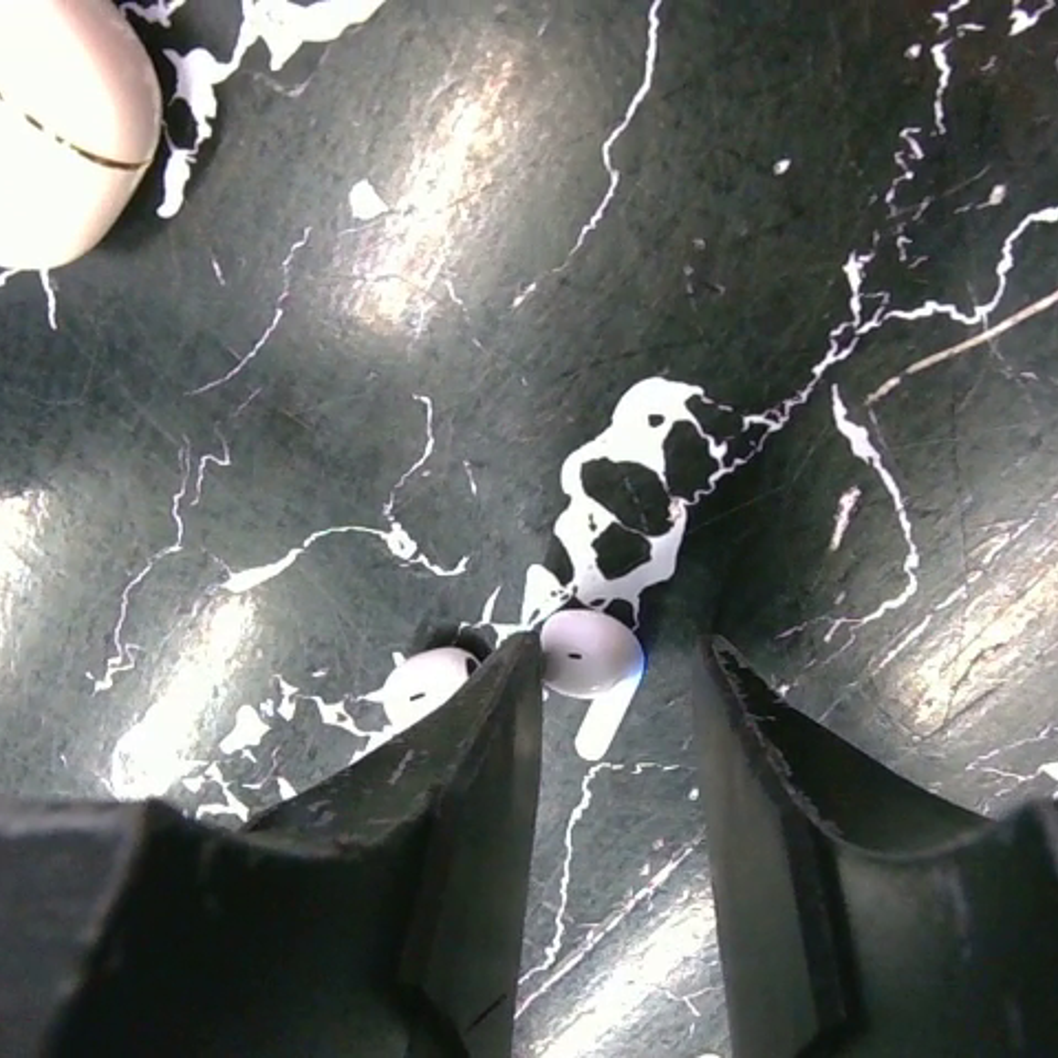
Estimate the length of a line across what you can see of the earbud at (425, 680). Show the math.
Actual size ~ 1.9 cm
Edges: (387, 707), (467, 653)
Size in the image = sqrt((467 - 387)**2 + (707 - 653)**2) = 97 px
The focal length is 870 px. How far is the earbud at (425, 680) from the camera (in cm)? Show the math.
Distance = focal length * actual size / size in the image = 870 * 1.9 / 97 = 17.0 cm
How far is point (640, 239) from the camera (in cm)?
13.0
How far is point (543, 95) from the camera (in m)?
0.124
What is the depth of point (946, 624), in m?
0.145
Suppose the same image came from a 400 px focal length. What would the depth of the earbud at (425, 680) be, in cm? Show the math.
Distance = focal length * actual size / size in the image = 400 * 1.9 / 97 = 7.8 cm
